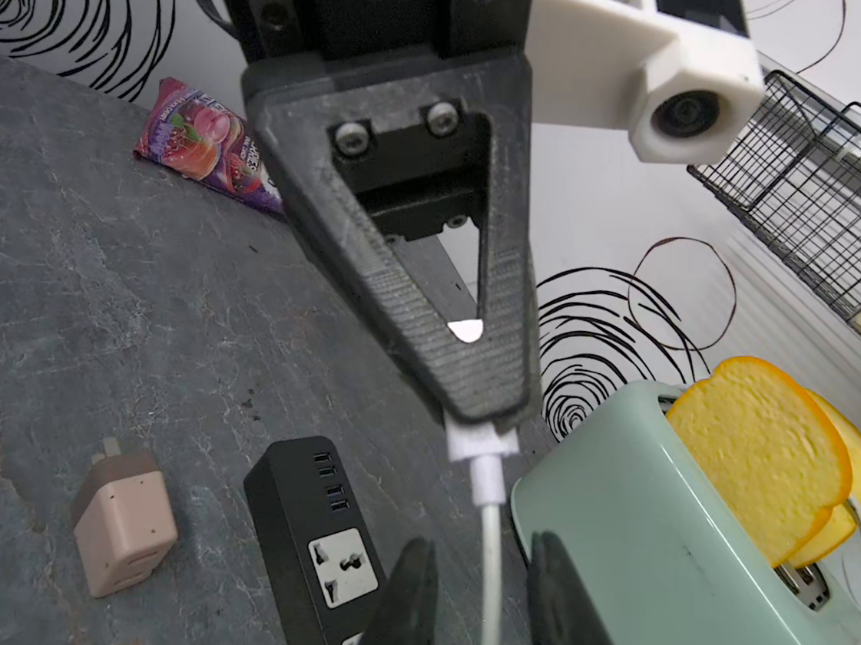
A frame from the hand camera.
Question: From the wrist camera, does the pinkish cube charger at x=122, y=525 show up left or right of the gripper?
Answer: left

Question: Suppose you drive the end effector forward by 20 cm. Would you still come up short of the pinkish cube charger at x=122, y=525?
Answer: no

Question: How do I reposition the tool tip sideways and up or down so it's aimed at the mint toaster at x=677, y=562 (centimeters)? Just the number. Use signs: + is right and down.
Answer: (12.2, 21.8)

Question: Given the gripper's current pointing direction, how far ahead of the fingertips is the black power strip at x=311, y=525 (centimeters)? Just the number.
Answer: 13.6

Question: Should the jaws be shifted right to match up with the black power strip at x=311, y=525?
Answer: no

Question: how far till the fingertips are even with the mint toaster at x=677, y=562
I need it in centimeters. Just the number.
Answer: 15.3

